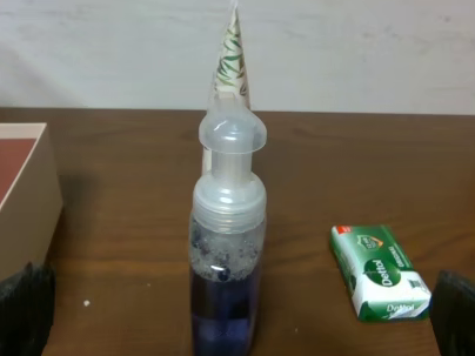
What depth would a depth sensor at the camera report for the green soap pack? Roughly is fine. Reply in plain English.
About 28 cm.
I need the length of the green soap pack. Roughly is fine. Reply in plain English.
Probably 8 cm.
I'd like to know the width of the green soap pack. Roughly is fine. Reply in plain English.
5 cm wide.
